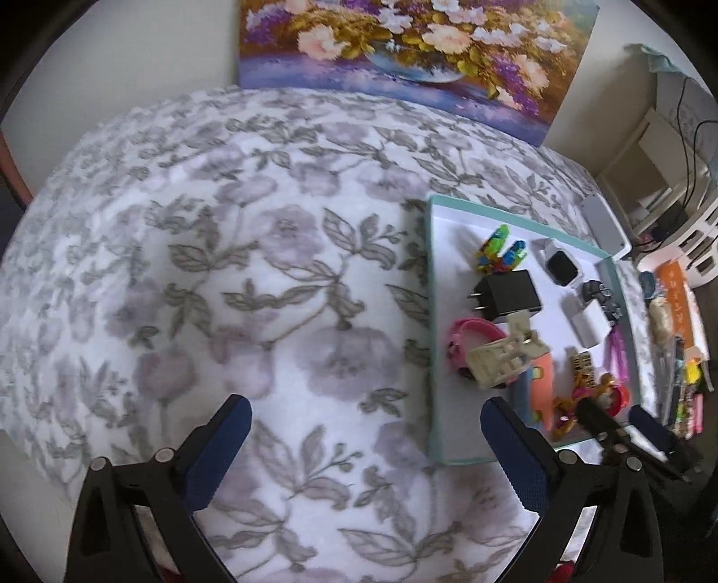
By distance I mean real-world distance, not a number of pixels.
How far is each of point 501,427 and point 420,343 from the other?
0.418 feet

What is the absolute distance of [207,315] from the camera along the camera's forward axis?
19.9cm

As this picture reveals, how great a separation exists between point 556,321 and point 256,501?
320 millimetres

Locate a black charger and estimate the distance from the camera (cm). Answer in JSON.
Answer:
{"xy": [510, 294], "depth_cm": 21.0}

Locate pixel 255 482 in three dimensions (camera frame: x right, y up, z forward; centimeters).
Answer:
(-7.7, -11.8, 15.9)

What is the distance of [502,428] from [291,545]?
170 mm

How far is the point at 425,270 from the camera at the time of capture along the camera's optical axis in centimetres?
24.1

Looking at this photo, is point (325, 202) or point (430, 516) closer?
point (430, 516)

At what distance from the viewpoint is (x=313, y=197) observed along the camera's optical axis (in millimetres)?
256

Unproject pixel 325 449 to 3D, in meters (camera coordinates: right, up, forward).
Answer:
(-0.027, -0.094, 0.177)

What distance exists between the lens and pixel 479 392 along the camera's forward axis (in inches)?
8.00

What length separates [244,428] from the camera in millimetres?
98

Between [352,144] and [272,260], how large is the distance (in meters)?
0.192

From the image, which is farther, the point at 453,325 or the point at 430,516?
the point at 453,325

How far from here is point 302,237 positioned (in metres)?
0.236

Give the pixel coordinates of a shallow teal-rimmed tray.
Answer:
[436, 314]

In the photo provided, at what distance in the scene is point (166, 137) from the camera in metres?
0.280

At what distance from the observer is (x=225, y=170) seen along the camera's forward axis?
259 mm
